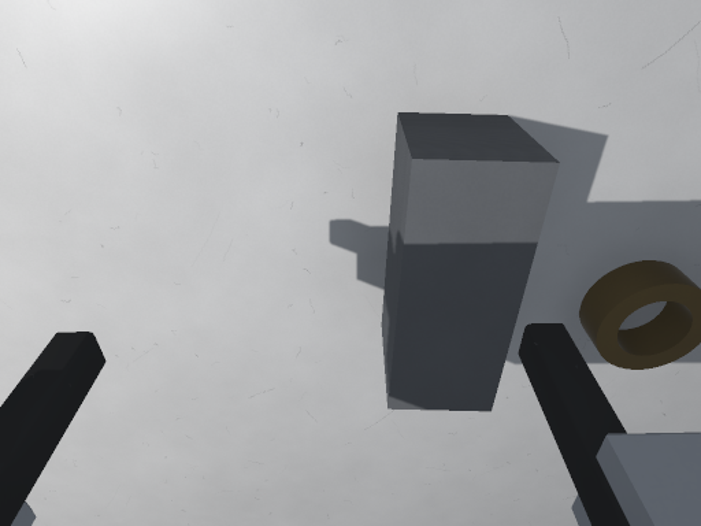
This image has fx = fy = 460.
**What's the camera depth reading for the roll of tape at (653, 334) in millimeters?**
223mm

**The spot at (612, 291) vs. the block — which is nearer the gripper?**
The block

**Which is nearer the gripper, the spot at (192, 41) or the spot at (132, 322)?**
The spot at (192, 41)

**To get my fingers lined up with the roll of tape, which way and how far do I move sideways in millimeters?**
158mm right

